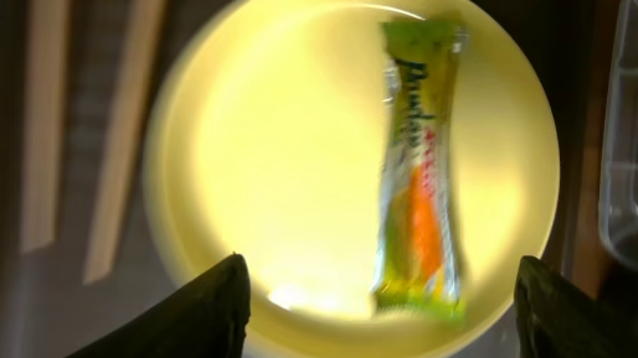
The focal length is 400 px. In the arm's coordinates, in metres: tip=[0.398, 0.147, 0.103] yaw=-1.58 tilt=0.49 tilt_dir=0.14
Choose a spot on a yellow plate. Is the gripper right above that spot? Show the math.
Yellow plate: at (266, 140)
Where the gripper would land: (393, 230)
Error right in the picture ≈ -0.065 m
Error up in the picture ≈ 0.041 m
Picture right, in the arm's axes = (cos(yaw), sin(yaw)) = (cos(-1.58), sin(-1.58)) = (-0.009, -1.000)
Picture up, in the arm's axes = (-sin(yaw), cos(yaw)) = (1.000, -0.009)
Move = error right × picture right + error up × picture up = -0.065 × (-0.009, -1.000) + 0.041 × (1.000, -0.009) = (0.042, 0.065) m
Goal = tip + move = (0.398, 0.147) + (0.042, 0.065) = (0.440, 0.212) m
Length of the move = √(0.042² + 0.065²) = 0.077 m
Lined up (within 0.02 m)? 0.077 ≥ 0.02, so no
